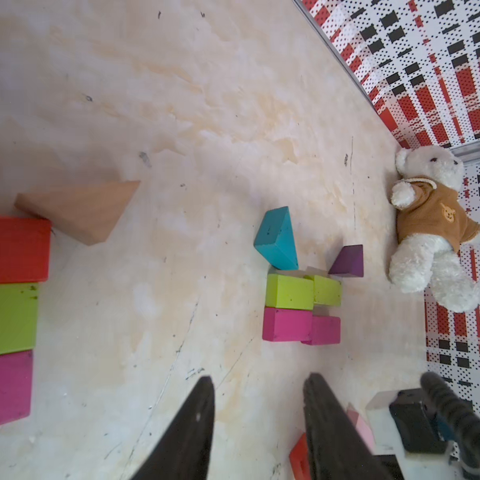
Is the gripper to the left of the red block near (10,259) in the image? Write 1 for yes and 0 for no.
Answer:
0
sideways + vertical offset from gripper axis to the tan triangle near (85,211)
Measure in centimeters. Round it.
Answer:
Left: 9 cm and up: 4 cm.
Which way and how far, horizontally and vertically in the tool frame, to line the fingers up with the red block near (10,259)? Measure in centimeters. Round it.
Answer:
Left: 12 cm and up: 2 cm.
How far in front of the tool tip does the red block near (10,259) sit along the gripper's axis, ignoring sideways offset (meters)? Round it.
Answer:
Around 0.05 m.
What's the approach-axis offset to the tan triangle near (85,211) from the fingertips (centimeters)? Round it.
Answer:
Around 7 cm.
